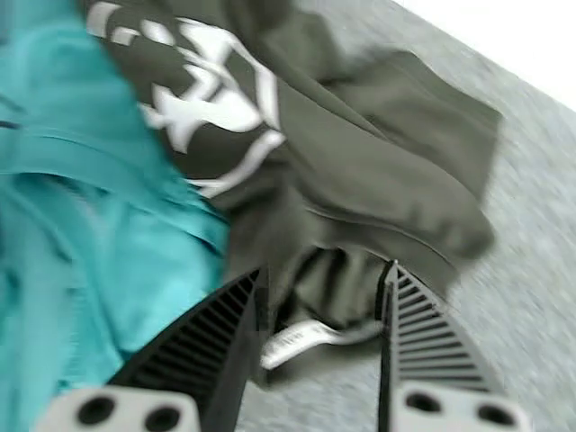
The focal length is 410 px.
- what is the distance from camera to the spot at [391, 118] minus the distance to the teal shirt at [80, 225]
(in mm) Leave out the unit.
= 65
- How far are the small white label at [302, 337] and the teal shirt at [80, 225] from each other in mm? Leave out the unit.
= 117
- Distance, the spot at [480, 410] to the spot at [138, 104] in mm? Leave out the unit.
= 206
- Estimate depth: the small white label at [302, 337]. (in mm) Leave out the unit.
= 193
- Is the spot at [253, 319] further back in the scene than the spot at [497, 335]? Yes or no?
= no
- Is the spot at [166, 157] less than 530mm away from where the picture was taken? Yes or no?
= yes
